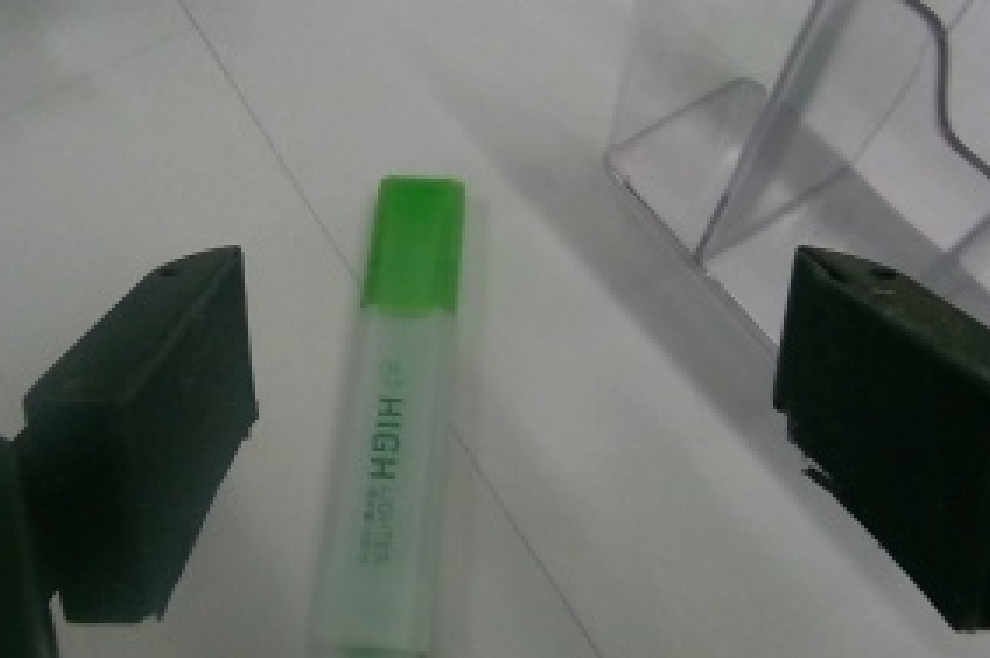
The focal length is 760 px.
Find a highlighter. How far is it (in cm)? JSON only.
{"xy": [393, 411], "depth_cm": 17.2}
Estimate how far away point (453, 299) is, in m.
0.191
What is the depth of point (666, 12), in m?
0.163
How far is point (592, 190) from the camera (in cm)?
21.5
